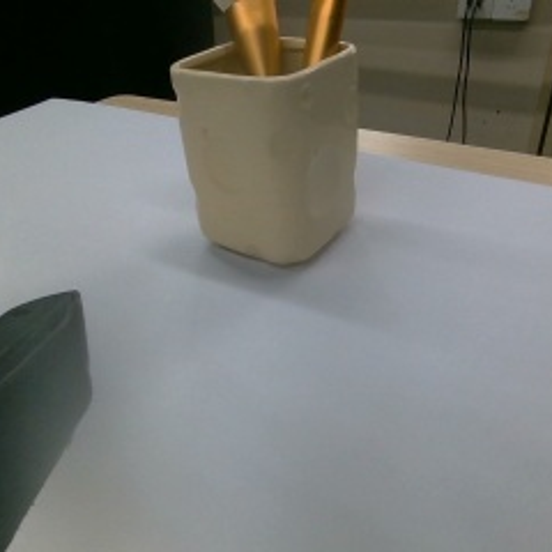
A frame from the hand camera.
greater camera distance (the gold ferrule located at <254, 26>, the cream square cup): gold ferrule
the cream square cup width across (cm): 9.4
